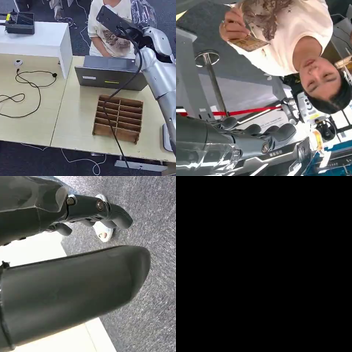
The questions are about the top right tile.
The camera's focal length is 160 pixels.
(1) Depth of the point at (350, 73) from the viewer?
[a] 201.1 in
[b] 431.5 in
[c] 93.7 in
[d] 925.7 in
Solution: c
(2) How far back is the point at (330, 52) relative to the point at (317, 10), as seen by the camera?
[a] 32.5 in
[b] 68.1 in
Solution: b
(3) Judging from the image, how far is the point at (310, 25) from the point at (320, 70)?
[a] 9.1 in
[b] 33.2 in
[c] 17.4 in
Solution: a
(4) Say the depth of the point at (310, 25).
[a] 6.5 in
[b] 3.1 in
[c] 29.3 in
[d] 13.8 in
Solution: c
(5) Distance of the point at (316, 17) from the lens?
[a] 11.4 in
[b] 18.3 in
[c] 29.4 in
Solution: c
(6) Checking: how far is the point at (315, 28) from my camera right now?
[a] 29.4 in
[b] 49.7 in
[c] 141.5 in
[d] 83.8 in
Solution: a
